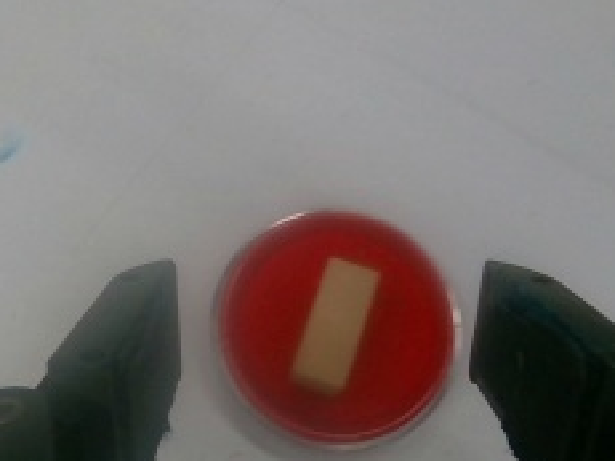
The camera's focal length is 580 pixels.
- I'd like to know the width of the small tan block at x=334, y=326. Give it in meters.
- 0.015 m or so.
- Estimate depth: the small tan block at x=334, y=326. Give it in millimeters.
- It's roughly 159 mm from the lens.
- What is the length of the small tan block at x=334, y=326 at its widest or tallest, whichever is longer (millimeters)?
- It measures roughly 37 mm.
